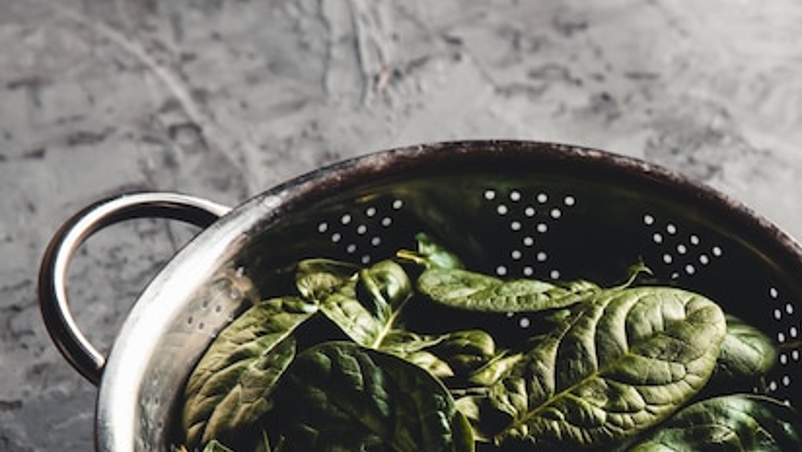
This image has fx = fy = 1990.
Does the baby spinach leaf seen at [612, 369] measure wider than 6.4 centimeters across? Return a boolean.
False
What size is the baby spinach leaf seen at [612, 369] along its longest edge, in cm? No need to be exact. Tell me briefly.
About 9 centimeters.
